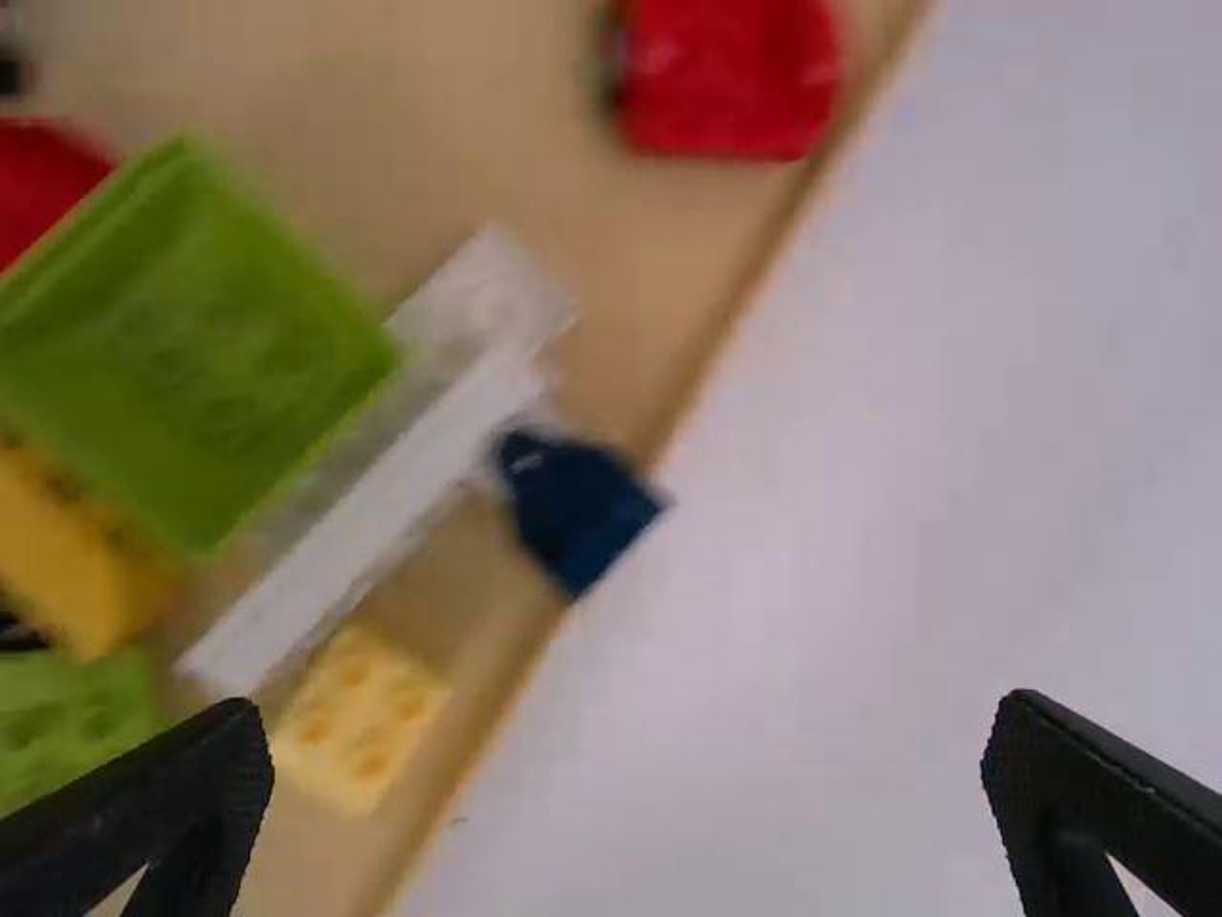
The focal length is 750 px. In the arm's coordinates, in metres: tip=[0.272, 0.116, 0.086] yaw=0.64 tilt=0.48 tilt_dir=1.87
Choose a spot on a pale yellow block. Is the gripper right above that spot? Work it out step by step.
Pale yellow block: at (359, 719)
Going straight down, the gripper lands at: (559, 586)
Gap right in the picture ≈ -0.051 m
Gap up in the picture ≈ -0.029 m
Picture right, in the arm's axes = (cos(yaw), sin(yaw)) = (cos(0.64), sin(0.64)) = (0.802, 0.597)
Picture up, in the arm's axes = (-sin(yaw), cos(yaw)) = (-0.597, 0.802)
Move = gap right × picture right + gap up × picture up = -0.051 × (0.802, 0.597) + (-0.029) × (-0.597, 0.802) = (-0.024, -0.054) m
New position = tip + move = (0.272, 0.116) + (-0.024, -0.054) = (0.248, 0.062) m
Distance to move = √((-0.024)² + (-0.054)²) = 0.059 m
Lined up (within 0.02 m)? 0.059 ≥ 0.02, so no
